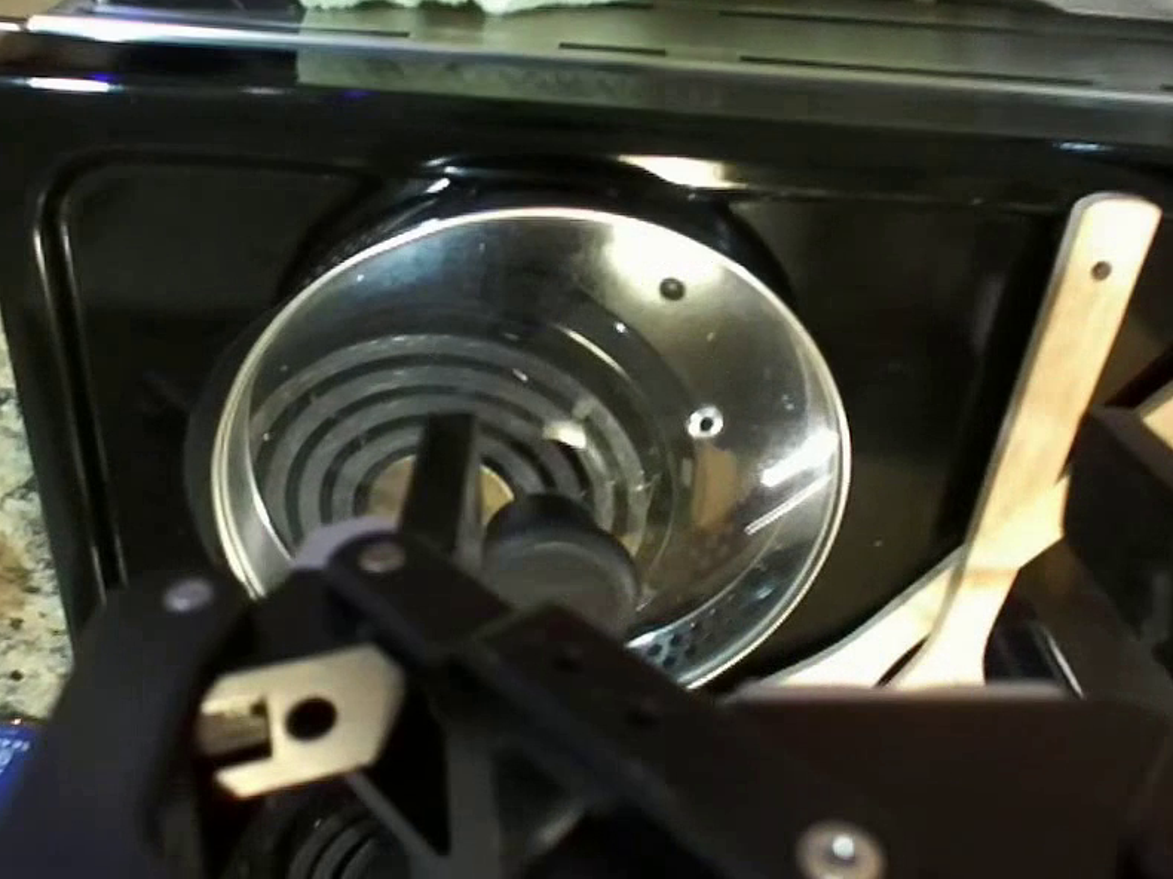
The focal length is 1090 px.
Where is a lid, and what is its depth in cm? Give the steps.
Pixel: (553, 319)
Opposite edges: (246, 361), (845, 490)
Span in pixels = √((845 - 246)² + (490 - 361)²) = 613 px
Actual span ≈ 19.9 cm
Depth = focal length × actual span / span in pixels = 1090 × 19.9 / 613 = 35.4 cm
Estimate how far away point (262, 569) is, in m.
0.382
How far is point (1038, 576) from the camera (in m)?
0.425
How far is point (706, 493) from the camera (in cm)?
39.4
